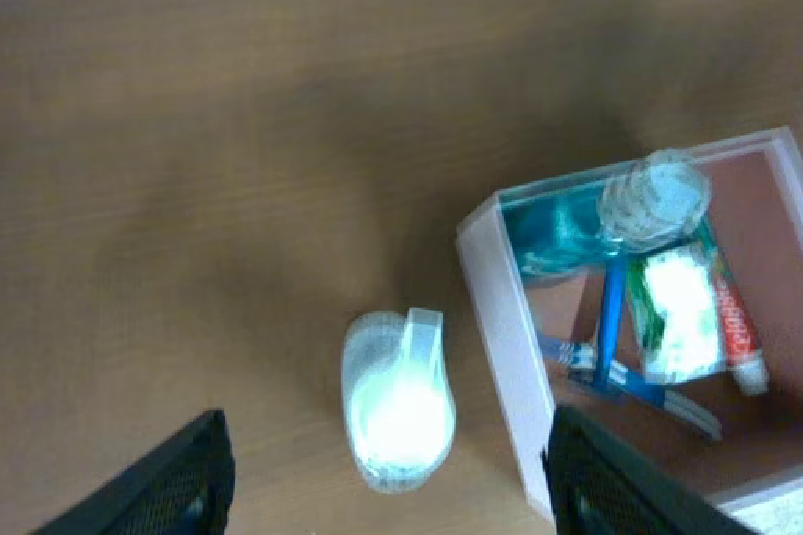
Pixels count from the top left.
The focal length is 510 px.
Prompt: Do I correct left or right to get aligned with the toothpaste tube @ column 745, row 362?
[A] right [B] left
Response: A

Prompt: How far must the end effector move forward until its tips are level with the toothpaste tube @ column 745, row 362?
[A] 8.4 in [B] 5.1 in
Response: A

